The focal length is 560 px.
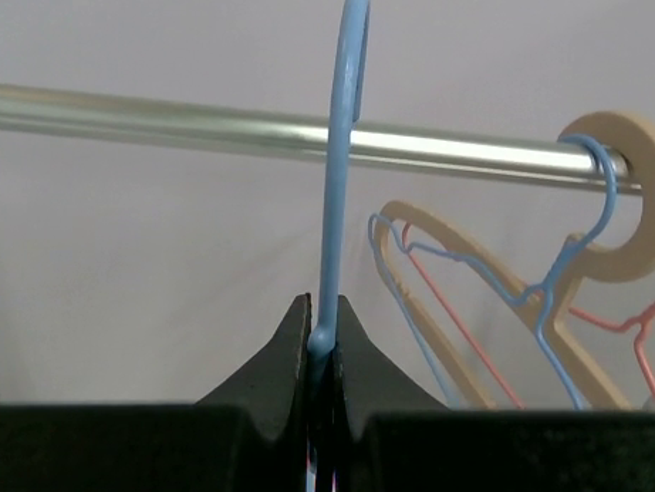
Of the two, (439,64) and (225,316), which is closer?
(439,64)

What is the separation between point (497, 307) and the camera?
62.5 centimetres

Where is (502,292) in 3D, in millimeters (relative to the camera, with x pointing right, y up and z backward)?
(99, -26, -314)

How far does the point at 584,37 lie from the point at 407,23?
0.150 m

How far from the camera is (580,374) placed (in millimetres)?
276

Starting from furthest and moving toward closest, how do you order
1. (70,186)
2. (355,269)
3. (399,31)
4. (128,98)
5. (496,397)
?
(496,397) > (355,269) > (70,186) > (399,31) > (128,98)

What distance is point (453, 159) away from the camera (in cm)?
24.0

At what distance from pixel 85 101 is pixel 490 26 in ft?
1.093

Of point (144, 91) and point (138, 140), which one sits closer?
point (138, 140)

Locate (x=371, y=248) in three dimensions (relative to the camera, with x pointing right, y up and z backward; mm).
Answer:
(44, -2, -558)

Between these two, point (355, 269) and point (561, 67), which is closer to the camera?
point (561, 67)

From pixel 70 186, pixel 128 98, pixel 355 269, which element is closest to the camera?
pixel 128 98

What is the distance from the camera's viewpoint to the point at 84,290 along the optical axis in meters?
0.561

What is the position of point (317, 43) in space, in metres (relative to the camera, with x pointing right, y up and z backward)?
(-0.008, 0.160, -0.438)

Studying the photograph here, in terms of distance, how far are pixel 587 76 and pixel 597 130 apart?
264 mm

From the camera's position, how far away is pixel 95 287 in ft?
1.839

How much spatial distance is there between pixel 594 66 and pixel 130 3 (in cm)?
38.0

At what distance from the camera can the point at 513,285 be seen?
30.7 cm

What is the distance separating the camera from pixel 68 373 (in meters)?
0.629

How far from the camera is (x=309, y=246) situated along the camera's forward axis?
1.811 ft

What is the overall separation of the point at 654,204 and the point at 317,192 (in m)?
0.323

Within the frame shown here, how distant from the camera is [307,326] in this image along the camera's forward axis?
0.397 feet

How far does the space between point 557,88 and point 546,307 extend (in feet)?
0.907
